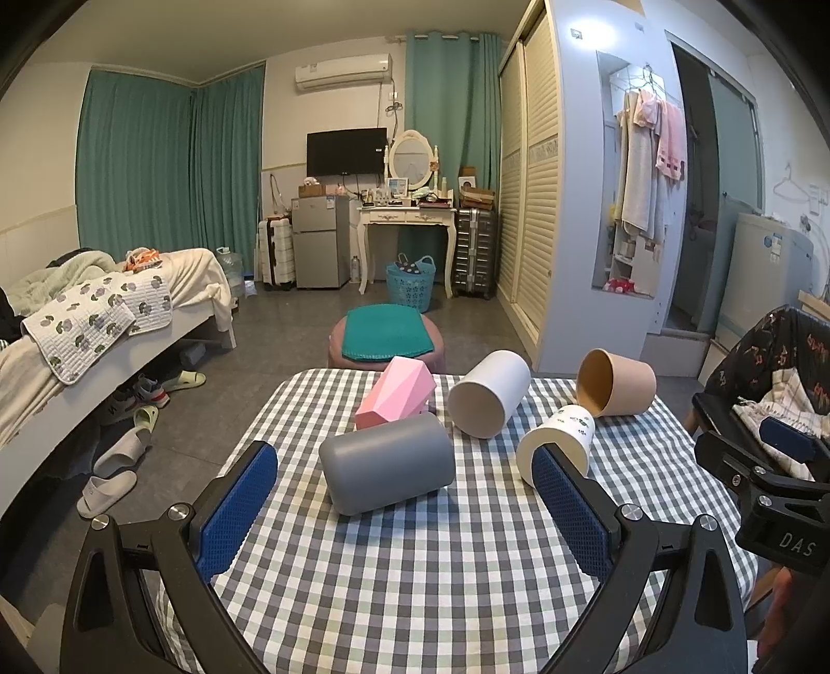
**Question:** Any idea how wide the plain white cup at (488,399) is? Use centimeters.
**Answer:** 6.6 centimeters

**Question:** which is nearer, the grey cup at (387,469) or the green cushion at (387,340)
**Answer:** The grey cup

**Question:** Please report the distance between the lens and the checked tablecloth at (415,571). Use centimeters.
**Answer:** 20.1 centimeters

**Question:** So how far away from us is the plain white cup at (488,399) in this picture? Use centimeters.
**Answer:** 31.4 centimeters

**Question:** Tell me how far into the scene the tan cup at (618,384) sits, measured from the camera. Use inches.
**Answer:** 12.2 inches

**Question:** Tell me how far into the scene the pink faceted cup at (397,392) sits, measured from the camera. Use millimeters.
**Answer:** 332 millimeters

